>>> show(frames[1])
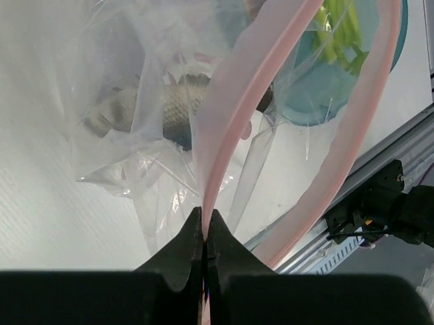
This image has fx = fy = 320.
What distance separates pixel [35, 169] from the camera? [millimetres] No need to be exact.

326

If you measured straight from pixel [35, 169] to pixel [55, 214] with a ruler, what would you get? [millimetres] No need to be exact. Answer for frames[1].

53

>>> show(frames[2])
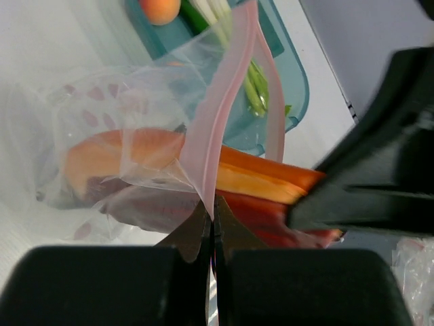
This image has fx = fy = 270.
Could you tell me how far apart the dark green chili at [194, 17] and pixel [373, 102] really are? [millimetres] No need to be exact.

394

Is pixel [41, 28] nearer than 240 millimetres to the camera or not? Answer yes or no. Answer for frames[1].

No.

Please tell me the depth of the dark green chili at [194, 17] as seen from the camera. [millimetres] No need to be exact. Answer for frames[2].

458

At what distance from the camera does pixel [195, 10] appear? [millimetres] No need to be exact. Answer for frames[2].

457

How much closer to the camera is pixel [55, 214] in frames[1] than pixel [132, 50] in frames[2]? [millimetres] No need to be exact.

80

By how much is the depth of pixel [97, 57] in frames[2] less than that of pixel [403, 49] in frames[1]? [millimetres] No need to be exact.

181

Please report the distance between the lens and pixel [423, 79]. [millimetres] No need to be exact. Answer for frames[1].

624

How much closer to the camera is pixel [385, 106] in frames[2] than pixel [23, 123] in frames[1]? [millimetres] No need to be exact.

164

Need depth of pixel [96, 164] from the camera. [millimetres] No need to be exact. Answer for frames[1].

351

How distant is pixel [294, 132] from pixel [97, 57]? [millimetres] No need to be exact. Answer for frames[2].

415

